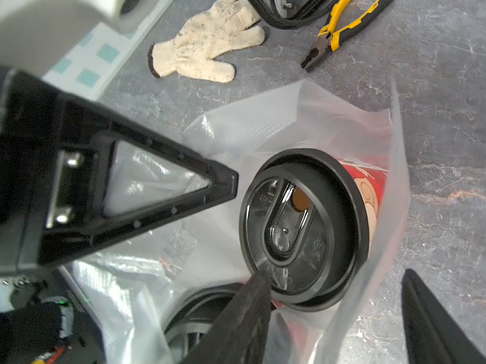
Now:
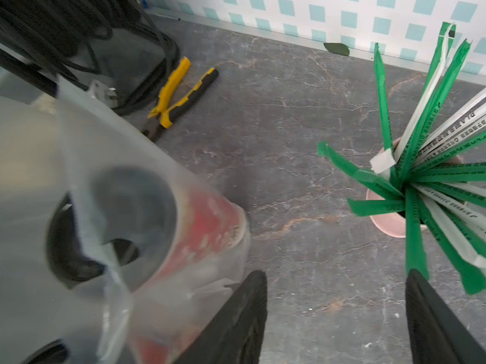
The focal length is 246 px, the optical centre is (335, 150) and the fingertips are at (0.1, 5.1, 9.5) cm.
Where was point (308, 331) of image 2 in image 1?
[463, 317]
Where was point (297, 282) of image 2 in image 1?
[457, 260]
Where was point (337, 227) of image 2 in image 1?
out of view
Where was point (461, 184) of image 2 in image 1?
out of view
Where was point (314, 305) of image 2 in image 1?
[474, 293]
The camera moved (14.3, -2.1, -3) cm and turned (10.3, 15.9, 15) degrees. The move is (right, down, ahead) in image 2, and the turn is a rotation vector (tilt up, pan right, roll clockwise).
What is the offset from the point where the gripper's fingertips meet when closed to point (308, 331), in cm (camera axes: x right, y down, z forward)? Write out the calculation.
Same point in image 1: (463, 317)
Lens distortion: small
Without the rotation = (463, 317) rotated by (-10.3, -15.9, -15) degrees = (439, 330)
Disparity in x = 439 - 308 = 131 px
Pixels from centre = 439 - 335 = 104 px
Depth = (focal length × move right - pixels from centre × move ahead) / disparity = (246 × 14.3 - 104 × (-3)) / 131 = (3517.8 - (-312)) / 131 = 3829.8 / 131 = 29.2 cm
Right of the camera ≈ -3.2 cm
Down from the camera ≈ 20.1 cm
From the fingertips = (right, down, depth) - fingertips = (-3.2, 20.1, 29.2) - (0.1, 5.1, 9.5) = (-3.3, 15.0, 19.7) cm
Between the fingers? no
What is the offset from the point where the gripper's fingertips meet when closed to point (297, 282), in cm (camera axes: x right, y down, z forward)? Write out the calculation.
Same point in image 1: (457, 260)
Lens distortion: small
Without the rotation = (457, 260) rotated by (-10.3, -15.9, -15) degrees = (416, 275)
Disparity in x = 416 - 297 = 119 px
Pixels from centre = 416 - 335 = 81 px
Depth = (focal length × move right - pixels from centre × move ahead) / disparity = (246 × 14.3 - 81 × (-3)) / 119 = (3517.8 - (-243)) / 119 = 3760.8 / 119 = 31.6 cm
Right of the camera ≈ -4.9 cm
Down from the camera ≈ 15.8 cm
From the fingertips = (right, down, depth) - fingertips = (-4.9, 15.8, 31.6) - (0.1, 5.1, 9.5) = (-5.0, 10.7, 22.1) cm
Between the fingers? no
